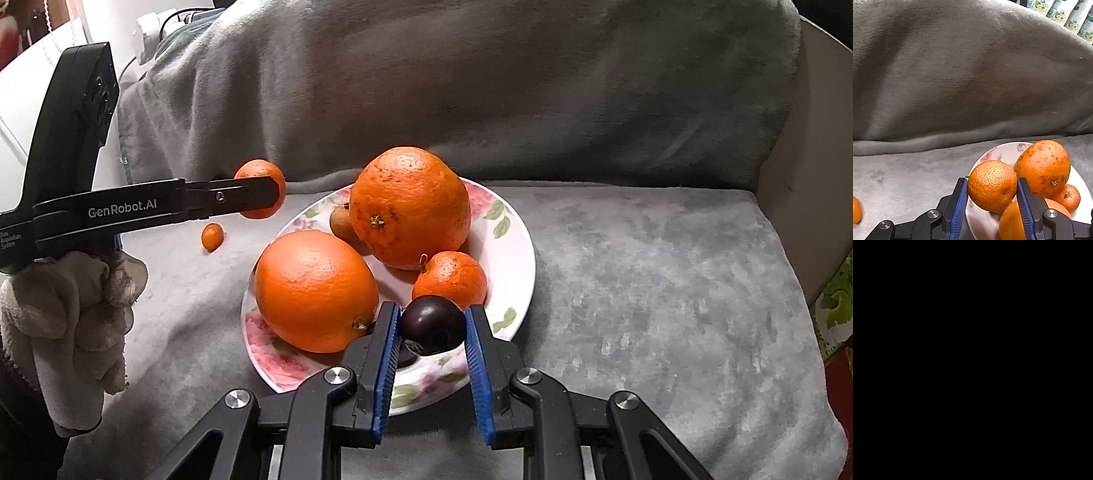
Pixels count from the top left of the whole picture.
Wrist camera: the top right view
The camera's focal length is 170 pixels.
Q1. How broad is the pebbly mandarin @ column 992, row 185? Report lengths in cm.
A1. 3.4 cm.

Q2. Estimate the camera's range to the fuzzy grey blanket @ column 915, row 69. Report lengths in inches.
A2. 5.3 in.

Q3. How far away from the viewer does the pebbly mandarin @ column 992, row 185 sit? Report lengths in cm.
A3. 10.2 cm.

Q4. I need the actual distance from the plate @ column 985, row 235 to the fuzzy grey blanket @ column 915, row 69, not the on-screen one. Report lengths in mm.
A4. 171 mm.

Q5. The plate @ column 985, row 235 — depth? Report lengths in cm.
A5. 13.7 cm.

